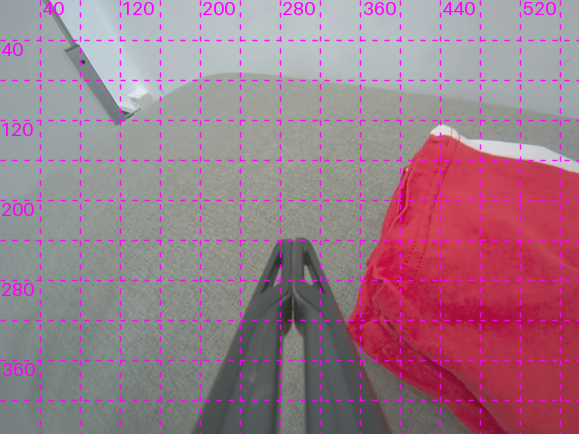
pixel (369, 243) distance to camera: 204 millimeters.
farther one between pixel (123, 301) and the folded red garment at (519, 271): Pixel (123, 301).
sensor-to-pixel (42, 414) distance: 207 millimeters.
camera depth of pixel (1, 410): 223 millimeters.
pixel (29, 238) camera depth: 342 millimeters.
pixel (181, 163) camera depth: 339 millimeters.
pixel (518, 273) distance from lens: 116 millimeters.
